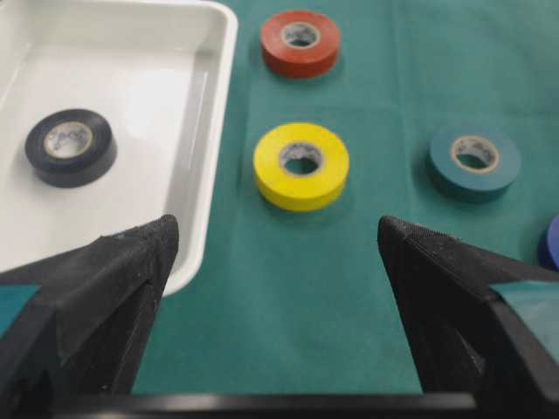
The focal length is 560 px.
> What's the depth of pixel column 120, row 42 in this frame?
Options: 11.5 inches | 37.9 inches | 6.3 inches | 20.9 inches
20.9 inches
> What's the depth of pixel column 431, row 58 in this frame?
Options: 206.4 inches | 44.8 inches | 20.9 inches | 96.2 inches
20.9 inches
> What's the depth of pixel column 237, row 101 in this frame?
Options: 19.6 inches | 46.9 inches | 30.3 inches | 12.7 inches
19.6 inches
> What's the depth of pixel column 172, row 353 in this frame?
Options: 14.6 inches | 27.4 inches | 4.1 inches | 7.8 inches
14.6 inches
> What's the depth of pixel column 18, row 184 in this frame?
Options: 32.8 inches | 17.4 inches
17.4 inches
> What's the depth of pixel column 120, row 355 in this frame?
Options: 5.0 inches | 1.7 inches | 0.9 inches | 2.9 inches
5.0 inches
